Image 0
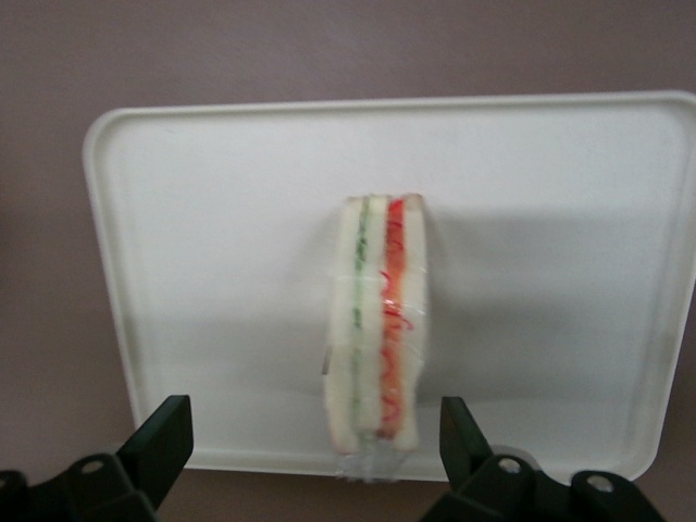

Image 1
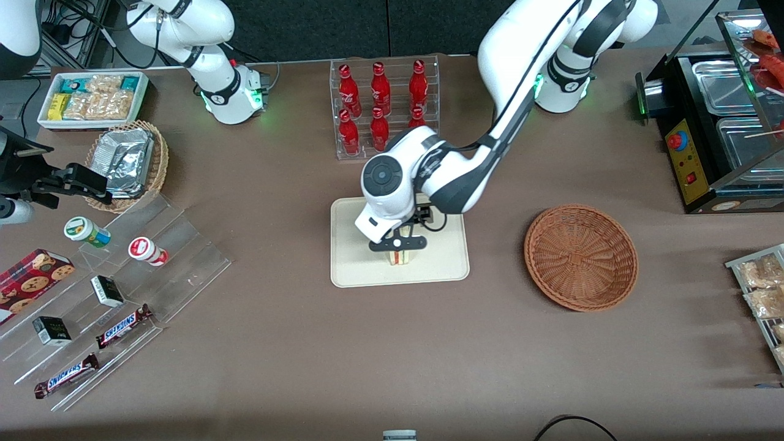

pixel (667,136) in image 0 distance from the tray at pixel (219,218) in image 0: 27.5 cm
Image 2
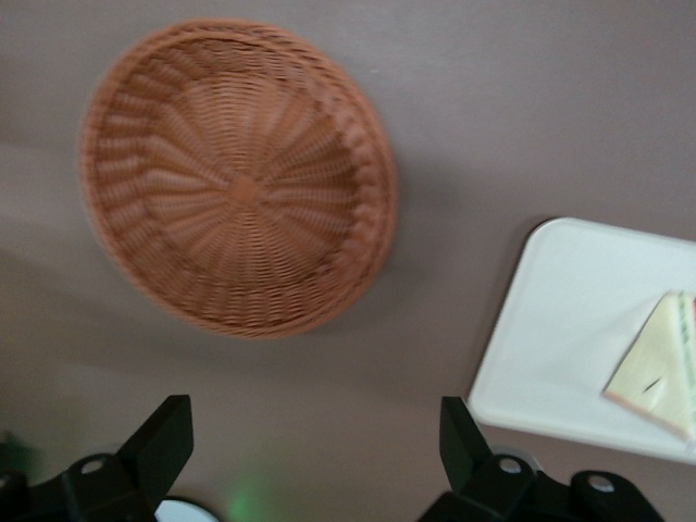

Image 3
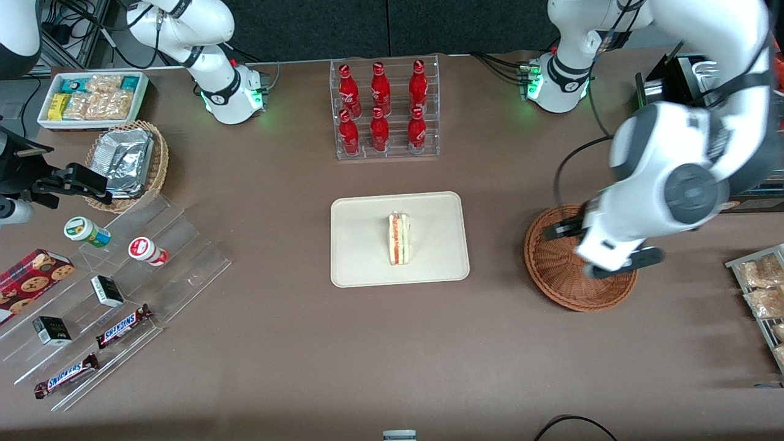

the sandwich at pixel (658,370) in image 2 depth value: 47.9 cm
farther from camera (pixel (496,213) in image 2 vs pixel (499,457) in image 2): Pixel (496,213) in image 2
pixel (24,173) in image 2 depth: 44.6 cm
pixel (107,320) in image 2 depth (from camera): 51.3 cm
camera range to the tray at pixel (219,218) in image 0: 28.0 cm
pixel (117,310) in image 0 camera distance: 30.2 cm
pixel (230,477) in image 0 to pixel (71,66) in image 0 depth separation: 8.2 cm
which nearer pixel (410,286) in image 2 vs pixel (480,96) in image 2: Pixel (480,96) in image 2
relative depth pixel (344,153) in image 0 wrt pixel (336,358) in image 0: 4.6 cm
